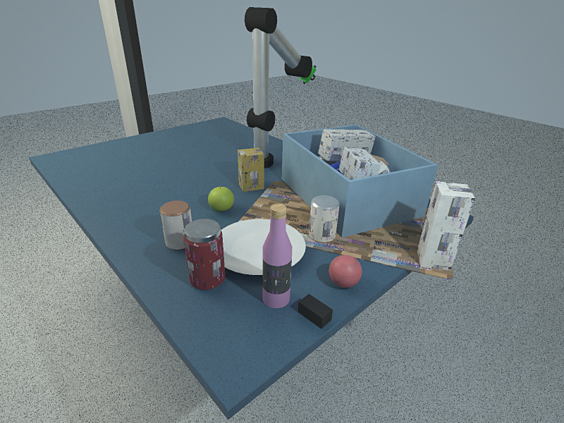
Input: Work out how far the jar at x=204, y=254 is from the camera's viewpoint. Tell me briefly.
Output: Close to 75.4 cm.
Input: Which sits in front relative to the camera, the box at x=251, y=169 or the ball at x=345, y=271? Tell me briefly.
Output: Looks like the ball.
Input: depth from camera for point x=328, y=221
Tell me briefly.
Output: About 93.5 cm from the camera.
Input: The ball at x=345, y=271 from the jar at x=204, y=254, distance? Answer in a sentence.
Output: That's roughly 30.3 cm.
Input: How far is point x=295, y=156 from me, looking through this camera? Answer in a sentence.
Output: The camera is 117.0 cm from point x=295, y=156.
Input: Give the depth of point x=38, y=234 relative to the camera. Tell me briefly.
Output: Depth: 211.6 cm.
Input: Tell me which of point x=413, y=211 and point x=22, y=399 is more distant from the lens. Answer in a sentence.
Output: Point x=22, y=399 is more distant.
